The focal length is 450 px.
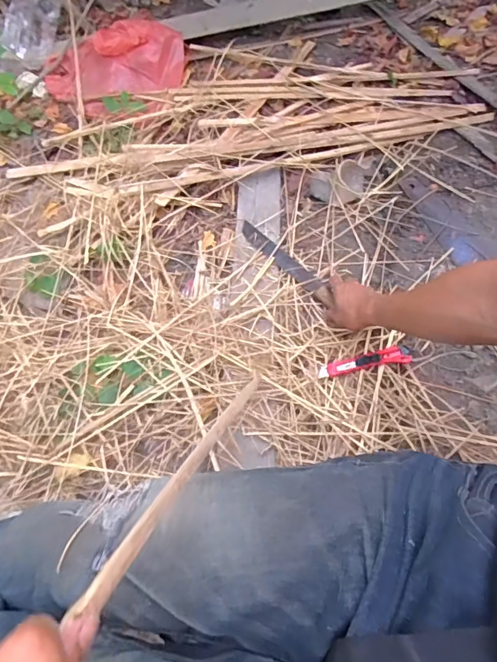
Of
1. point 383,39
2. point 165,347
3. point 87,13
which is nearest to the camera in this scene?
point 165,347

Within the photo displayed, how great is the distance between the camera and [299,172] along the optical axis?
978 millimetres

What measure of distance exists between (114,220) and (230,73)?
1.953ft

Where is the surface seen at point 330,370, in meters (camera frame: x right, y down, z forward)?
(0.139, 0.062, 0.763)

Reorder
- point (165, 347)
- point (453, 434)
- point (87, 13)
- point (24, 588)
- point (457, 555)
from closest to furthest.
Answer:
point (457, 555)
point (24, 588)
point (453, 434)
point (165, 347)
point (87, 13)

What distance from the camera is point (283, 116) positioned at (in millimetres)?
1028

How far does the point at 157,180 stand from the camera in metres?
0.941

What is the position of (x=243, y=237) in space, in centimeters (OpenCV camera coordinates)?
(-0.8, -19.7, 91.5)

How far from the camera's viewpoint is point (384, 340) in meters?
0.792

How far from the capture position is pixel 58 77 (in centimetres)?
121.1

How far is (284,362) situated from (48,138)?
0.842m

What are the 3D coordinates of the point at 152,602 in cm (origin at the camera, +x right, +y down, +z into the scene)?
(-8.7, 25.1, 47.7)

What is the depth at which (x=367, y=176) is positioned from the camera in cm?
96.8

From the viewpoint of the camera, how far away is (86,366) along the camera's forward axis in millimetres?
830

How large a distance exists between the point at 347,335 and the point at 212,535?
17.04 inches

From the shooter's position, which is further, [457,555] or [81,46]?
[81,46]

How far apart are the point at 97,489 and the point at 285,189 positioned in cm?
67.9

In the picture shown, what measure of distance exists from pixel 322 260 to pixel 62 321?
0.503 m

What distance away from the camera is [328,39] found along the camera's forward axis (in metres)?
1.173

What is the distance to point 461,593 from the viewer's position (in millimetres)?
344

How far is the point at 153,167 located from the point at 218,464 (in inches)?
24.24

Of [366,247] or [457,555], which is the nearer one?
[457,555]

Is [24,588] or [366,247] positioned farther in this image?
[366,247]
